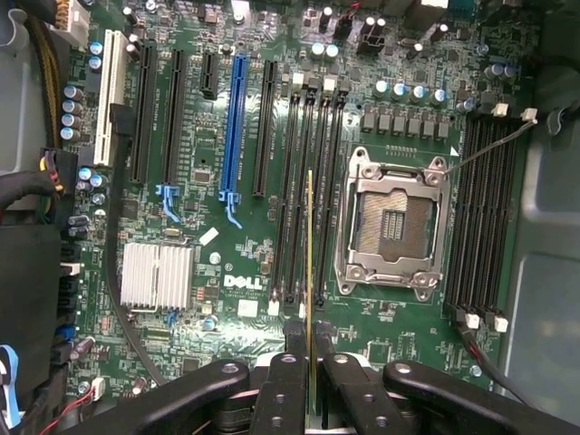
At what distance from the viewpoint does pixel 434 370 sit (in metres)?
0.100

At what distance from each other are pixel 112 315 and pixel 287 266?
4.99 inches

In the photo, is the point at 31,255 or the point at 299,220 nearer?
the point at 31,255

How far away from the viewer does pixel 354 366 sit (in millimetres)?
105

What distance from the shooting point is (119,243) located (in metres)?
0.245

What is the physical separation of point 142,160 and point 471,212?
0.754 feet

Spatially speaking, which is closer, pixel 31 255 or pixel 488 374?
pixel 31 255

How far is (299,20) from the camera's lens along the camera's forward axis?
0.244 m

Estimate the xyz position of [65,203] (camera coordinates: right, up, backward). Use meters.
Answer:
(-0.145, 0.012, -0.230)

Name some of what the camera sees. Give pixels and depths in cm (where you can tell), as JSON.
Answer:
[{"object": "ram", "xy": [310, 263]}, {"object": "motherboard", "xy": [227, 273], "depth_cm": 24.9}]

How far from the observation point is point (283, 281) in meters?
0.248

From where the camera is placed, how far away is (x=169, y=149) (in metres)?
0.237

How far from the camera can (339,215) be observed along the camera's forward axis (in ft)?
0.816

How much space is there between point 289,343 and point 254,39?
0.206 m

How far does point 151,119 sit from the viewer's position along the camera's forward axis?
241 mm

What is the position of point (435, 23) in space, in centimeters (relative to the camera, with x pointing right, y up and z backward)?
(10.2, 13.9, -24.6)

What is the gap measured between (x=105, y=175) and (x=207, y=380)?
19.6 cm

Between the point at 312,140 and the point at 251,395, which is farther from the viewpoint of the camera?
the point at 312,140
